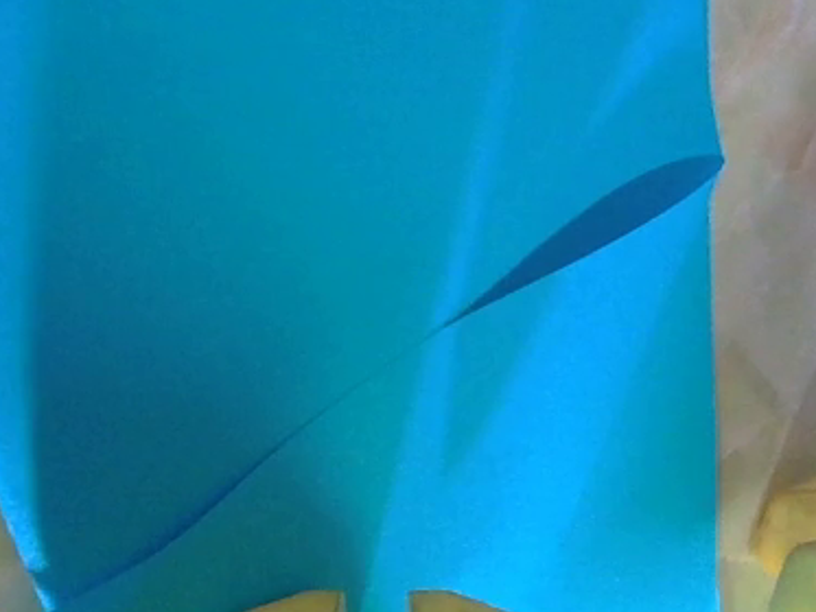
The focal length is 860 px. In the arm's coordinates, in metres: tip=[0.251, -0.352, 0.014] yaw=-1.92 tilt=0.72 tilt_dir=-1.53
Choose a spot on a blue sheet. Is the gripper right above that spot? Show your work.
Blue sheet: pixel (274, 123)
Where the gripper would land: (370, 574)
Error right in the image ≈ -0.012 m
Error up in the image ≈ 0.050 m
Image right, in the arm's axes = (cos(yaw), sin(yaw)) = (cos(-1.92), sin(-1.92)) = (-0.342, -0.940)
Image up, in the arm's axes = (-sin(yaw), cos(yaw)) = (0.940, -0.342)
Move = error right · image right + error up · image up = -0.012 · (-0.342, -0.940) + 0.050 · (0.940, -0.342) = (0.051, -0.006) m
Target = tip + move = (0.251, -0.352) + (0.051, -0.006) = (0.302, -0.358) m
Length of the move = √(0.051² + (-0.006)²) = 0.051 m
Lined up (within 0.02 m)? 0.051 ≥ 0.02, so no
